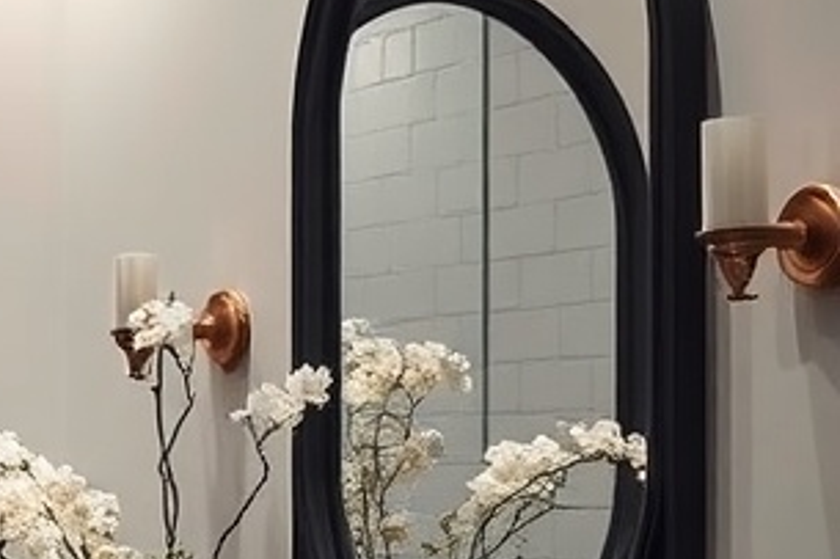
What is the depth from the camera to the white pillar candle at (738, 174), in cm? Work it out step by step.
Edge pixels: (732, 117), (735, 229)
Real size parallel to the image plane ≈ 9.5 cm
Size in pixels = √((735 − 732)² + (229 − 117)²) = 112 px
Focal length ≈ 2880 px
Depth = focal length × real size / size in pixels = 2880 × 9.5 / 112 = 244.3 cm
